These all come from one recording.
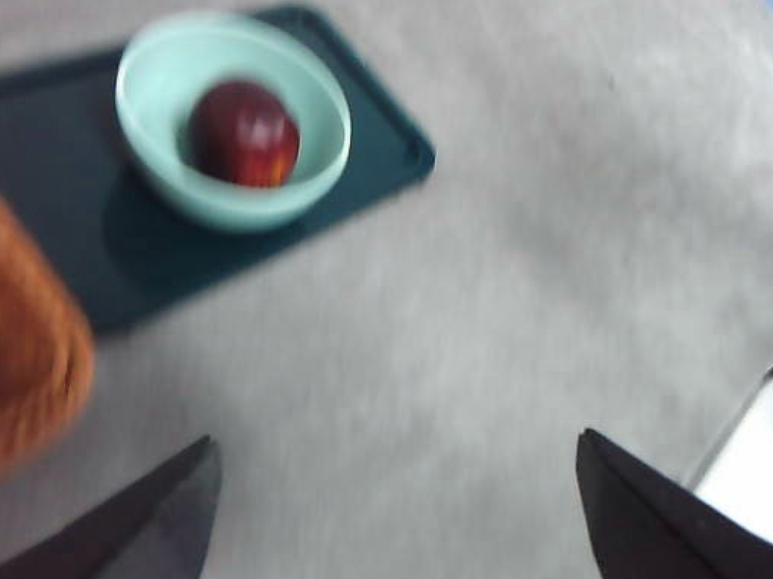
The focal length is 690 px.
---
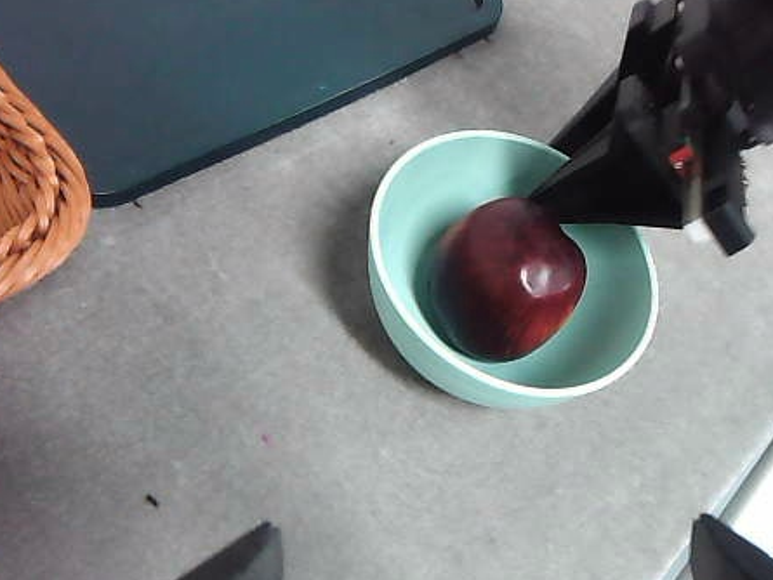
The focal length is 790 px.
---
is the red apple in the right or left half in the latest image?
right
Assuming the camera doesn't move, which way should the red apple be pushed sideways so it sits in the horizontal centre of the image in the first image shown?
right
